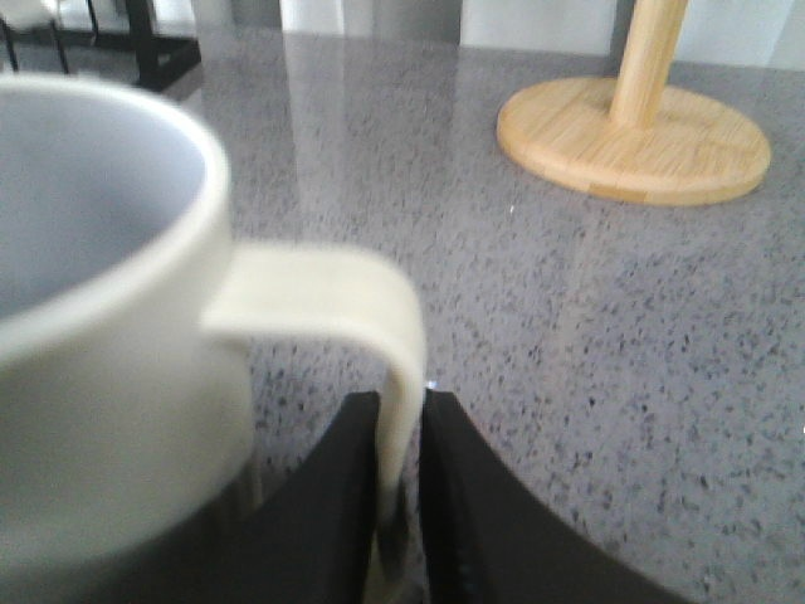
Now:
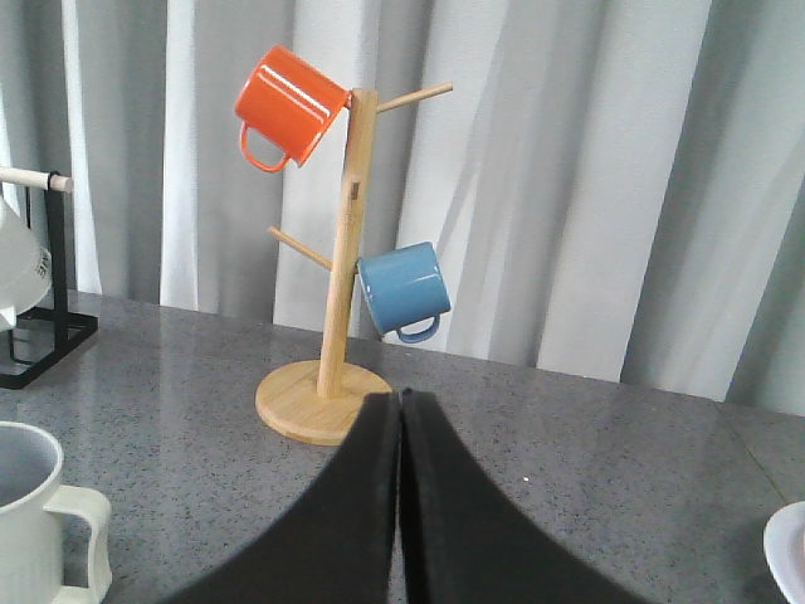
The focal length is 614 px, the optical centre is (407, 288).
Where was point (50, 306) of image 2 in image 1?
[125, 31]
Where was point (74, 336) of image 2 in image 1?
[169, 62]
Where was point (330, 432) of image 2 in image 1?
[680, 179]
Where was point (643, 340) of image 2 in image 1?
out of view
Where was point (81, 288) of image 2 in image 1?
[163, 17]
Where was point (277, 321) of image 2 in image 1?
[473, 41]
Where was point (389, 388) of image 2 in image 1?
[732, 111]
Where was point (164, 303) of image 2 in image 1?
[289, 27]
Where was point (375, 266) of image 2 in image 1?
out of view
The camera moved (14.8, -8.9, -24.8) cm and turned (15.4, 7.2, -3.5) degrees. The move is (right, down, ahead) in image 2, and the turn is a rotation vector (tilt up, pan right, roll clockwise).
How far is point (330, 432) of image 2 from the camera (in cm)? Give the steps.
In image 1: (680, 179)
Lens distortion: small
With the camera's turn undone = (680, 179) rotated by (-15.4, -7.2, 3.5) degrees = (591, 360)
Disparity in x = 591 - 330 = 261 px
Pixels from centre = 591 - 407 = 184 px
Depth = (focal length * move right - pixels from centre * move ahead) / disparity = (614 * 14.8 - 184 * (-24.8)) / 261 = (9087.2 - (-4563.2)) / 261 = 13650.4 / 261 = 52.3 cm
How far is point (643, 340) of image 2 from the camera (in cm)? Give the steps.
In image 1: out of view, so can't triangulate
Estimated depth ≈ 71.1 cm
